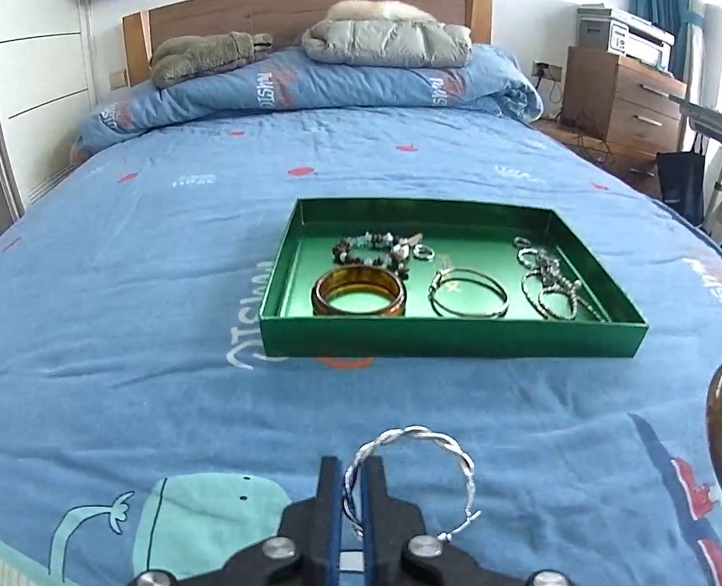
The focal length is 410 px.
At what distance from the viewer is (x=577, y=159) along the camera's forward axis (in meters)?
0.896

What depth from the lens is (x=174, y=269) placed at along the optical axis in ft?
1.289

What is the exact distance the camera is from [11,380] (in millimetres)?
266

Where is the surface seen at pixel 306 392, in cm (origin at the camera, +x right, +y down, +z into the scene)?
(-3.5, 6.5, 25.8)

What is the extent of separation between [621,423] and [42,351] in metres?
0.488

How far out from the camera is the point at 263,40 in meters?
1.183

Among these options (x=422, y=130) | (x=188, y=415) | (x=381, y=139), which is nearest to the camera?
(x=188, y=415)

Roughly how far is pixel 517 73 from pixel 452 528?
1572 mm

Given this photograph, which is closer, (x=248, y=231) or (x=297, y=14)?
(x=248, y=231)

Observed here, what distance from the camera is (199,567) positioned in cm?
16.3

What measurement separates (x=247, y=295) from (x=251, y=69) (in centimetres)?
112.3

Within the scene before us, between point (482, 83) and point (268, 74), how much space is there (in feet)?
2.295

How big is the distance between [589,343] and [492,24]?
6.069 feet

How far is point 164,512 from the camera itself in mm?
186

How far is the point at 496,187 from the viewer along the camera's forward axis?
61.4 centimetres

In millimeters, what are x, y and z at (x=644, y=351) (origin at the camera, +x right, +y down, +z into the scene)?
(248, 40, 292)

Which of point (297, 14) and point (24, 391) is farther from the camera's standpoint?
point (297, 14)

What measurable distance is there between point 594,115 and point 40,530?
213.7 centimetres

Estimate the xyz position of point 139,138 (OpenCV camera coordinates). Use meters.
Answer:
(-0.684, -0.515, 1.087)

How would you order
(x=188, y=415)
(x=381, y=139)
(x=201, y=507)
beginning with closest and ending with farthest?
1. (x=201, y=507)
2. (x=188, y=415)
3. (x=381, y=139)

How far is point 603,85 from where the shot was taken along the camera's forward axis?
142.8 cm

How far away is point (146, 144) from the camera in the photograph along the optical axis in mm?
987

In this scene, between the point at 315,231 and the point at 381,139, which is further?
the point at 381,139
